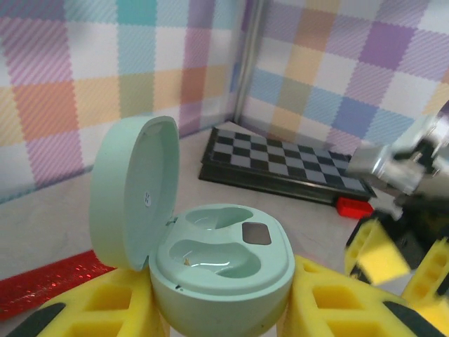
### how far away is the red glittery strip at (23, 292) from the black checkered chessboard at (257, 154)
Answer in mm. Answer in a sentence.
As the crow flies, the black checkered chessboard at (257, 154) to the red glittery strip at (23, 292) is 462 mm.

